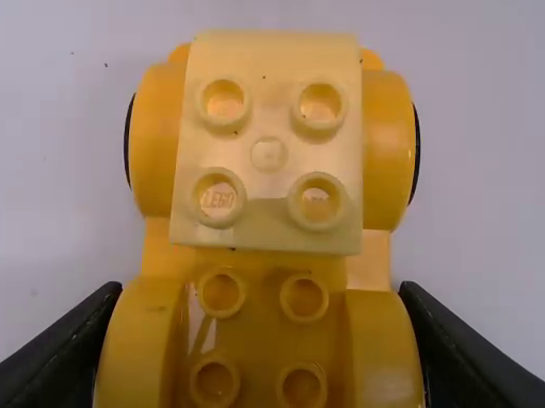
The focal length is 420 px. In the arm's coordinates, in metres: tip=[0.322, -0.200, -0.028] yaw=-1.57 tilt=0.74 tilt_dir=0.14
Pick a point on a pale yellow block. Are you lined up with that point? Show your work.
Pale yellow block: pixel (268, 156)
Going straight down, the gripper lands at: (255, 307)
Offset right in the image ~ 0.006 m
Offset up in the image ~ 0.027 m
Image right, in the arm's axes = (cos(yaw), sin(yaw)) = (cos(-1.57), sin(-1.57)) = (0.001, -1.000)
Image up, in the arm's axes = (-sin(yaw), cos(yaw)) = (1.000, 0.001)
Move = offset right * image right + offset up * image up = 0.006 * (0.001, -1.000) + 0.027 * (1.000, 0.001) = (0.027, -0.006) m
Goal = tip + move = (0.322, -0.200) + (0.027, -0.006) = (0.349, -0.206) m
Length of the move = sqrt(0.027**2 + (-0.006)**2) = 0.028 m
Lined up (within 0.02 m)? 0.028 >= 0.02, so no
